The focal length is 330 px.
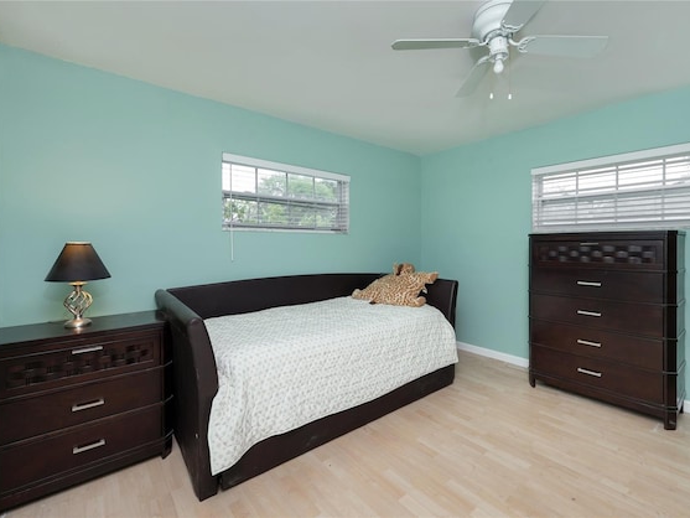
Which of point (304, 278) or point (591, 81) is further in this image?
point (304, 278)

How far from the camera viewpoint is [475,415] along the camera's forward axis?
225 cm

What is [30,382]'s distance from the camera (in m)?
1.56

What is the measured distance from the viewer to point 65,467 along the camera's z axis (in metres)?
1.61

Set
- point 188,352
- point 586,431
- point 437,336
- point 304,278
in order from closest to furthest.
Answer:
1. point 188,352
2. point 586,431
3. point 437,336
4. point 304,278

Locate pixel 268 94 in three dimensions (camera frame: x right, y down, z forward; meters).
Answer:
(-0.56, -1.21, 2.46)

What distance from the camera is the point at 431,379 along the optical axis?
102 inches

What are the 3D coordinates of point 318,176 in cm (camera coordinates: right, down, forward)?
(-24, -80, 322)

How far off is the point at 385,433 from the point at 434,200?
273 centimetres

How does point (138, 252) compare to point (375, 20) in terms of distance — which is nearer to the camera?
point (375, 20)

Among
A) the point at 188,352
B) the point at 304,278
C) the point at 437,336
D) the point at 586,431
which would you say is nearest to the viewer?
the point at 188,352

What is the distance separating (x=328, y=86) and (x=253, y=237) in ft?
4.32

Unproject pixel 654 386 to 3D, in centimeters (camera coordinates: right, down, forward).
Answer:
(202, 83, 206)

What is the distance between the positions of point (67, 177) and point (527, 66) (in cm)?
288

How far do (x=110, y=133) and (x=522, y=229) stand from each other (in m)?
3.39

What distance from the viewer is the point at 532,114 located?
2.73m

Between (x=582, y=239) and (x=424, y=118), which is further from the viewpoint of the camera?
(x=424, y=118)

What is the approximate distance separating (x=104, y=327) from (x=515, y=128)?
352cm

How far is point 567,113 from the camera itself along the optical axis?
2702 millimetres

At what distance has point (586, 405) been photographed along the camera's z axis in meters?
2.34

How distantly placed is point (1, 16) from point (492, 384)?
12.5 feet

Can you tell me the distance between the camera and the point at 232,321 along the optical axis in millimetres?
2328

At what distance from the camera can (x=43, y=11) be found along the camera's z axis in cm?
165
